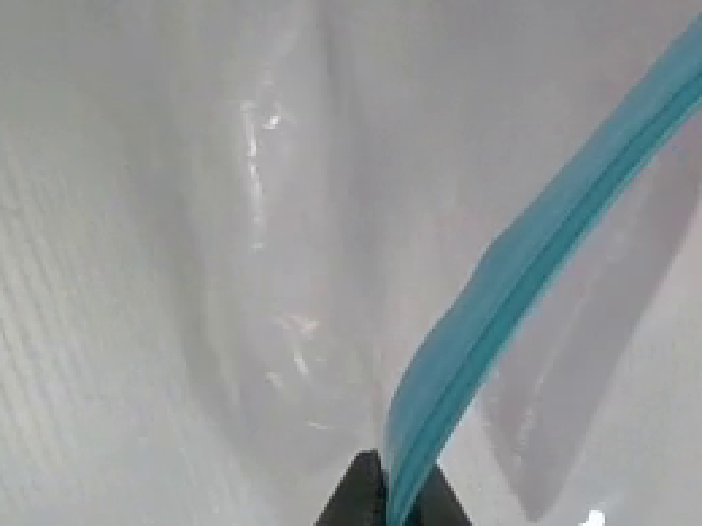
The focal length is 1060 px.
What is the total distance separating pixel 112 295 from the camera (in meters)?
0.289

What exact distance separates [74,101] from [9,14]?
2.5 cm

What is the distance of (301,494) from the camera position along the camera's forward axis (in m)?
0.307

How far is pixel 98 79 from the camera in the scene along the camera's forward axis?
0.278 m

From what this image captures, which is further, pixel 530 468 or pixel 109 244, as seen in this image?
pixel 530 468

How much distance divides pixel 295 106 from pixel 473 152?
0.166 feet

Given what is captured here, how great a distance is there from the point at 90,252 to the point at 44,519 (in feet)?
0.257

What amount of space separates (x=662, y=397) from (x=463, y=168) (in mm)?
95

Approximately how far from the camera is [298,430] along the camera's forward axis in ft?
0.994

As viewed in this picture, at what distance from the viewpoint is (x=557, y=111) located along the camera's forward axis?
0.295m

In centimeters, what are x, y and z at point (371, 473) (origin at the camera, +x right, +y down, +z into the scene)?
(0.3, 2.7, 13.4)

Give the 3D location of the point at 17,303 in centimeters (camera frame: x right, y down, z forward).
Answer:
(-8.8, 1.1, 28.6)

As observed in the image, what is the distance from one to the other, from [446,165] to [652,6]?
0.236ft

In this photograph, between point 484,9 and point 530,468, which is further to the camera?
point 530,468

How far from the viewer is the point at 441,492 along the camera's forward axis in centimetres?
12.6

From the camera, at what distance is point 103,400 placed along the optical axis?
0.294 meters

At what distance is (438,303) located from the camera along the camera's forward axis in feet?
0.988

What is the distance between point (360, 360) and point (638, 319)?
8.4cm

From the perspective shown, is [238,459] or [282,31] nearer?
[282,31]

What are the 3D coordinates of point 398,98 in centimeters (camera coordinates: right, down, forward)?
(1.3, -4.4, 28.9)

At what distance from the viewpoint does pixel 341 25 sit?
0.283m
